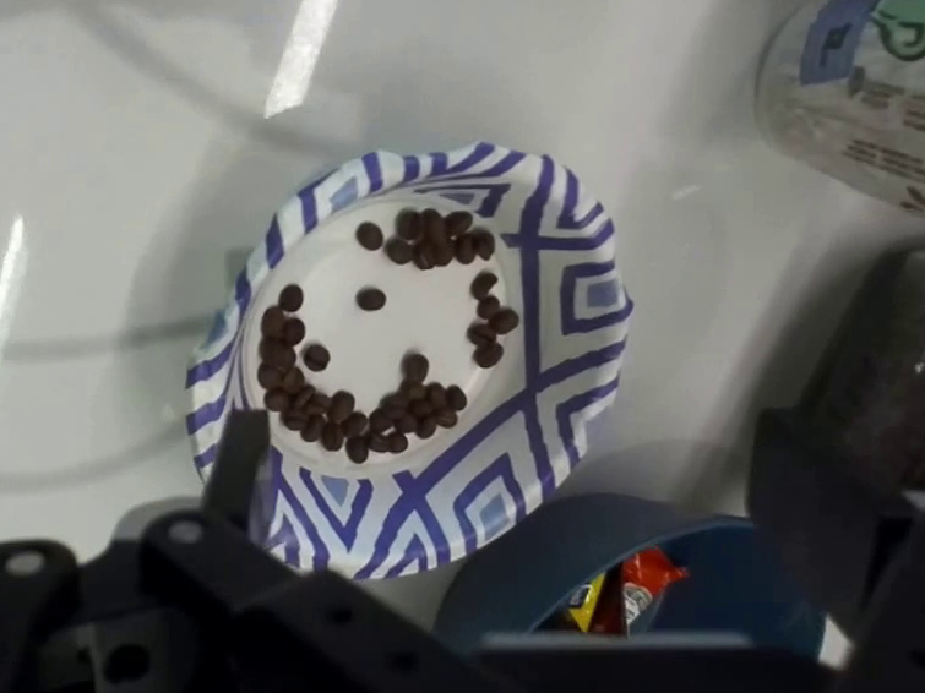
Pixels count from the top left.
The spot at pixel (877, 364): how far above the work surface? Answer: 35 mm.
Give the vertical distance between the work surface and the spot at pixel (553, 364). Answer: 23 mm.
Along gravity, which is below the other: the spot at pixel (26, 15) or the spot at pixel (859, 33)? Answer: The spot at pixel (26, 15).
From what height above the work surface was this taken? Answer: 260 mm.
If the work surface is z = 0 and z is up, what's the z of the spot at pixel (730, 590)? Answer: 40 mm.
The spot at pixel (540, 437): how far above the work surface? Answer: 30 mm.
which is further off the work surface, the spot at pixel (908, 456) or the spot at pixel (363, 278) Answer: The spot at pixel (908, 456).
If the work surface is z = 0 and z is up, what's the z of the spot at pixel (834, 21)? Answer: 22 mm.
